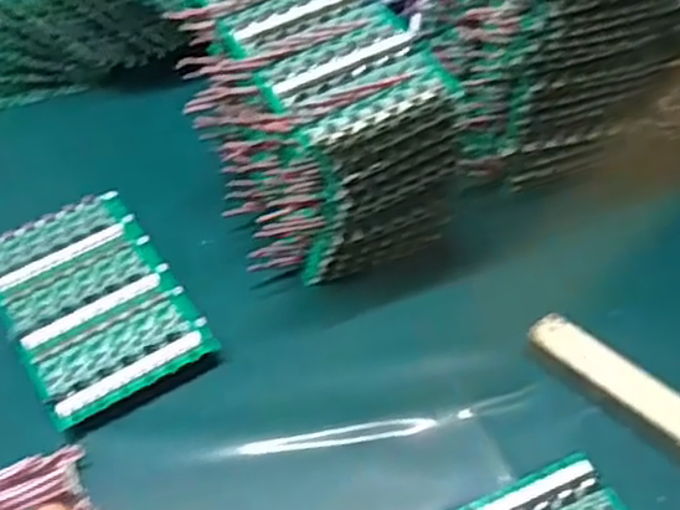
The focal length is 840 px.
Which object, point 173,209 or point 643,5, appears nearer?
point 643,5

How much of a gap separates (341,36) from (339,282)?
17.5 centimetres

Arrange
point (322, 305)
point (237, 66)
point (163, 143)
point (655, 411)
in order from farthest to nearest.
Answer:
point (163, 143) > point (322, 305) > point (237, 66) > point (655, 411)

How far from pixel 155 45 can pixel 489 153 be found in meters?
0.302

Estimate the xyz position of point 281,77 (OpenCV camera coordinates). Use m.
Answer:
(-0.038, -0.115, 0.542)

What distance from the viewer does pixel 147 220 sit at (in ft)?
2.079

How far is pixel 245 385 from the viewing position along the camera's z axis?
0.557 m

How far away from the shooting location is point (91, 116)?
2.420ft

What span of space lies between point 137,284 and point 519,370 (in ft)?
0.870

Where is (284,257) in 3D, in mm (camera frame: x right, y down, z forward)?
(-40, 2, 604)

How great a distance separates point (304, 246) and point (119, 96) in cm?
26.9

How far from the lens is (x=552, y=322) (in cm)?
54.0

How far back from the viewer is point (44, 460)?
49.6 cm

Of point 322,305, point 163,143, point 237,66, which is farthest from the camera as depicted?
point 163,143

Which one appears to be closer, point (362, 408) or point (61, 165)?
point (362, 408)

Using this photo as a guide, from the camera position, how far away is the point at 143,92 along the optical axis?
74.9 centimetres

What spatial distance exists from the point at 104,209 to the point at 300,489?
0.270 meters

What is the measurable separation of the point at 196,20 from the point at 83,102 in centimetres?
22.8

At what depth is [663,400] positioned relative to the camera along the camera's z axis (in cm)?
49.9

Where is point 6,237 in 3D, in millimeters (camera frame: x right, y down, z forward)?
(-248, -13, 623)

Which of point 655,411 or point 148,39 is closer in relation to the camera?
point 655,411

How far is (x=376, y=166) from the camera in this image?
53.6cm

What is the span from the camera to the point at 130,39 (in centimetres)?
70.8
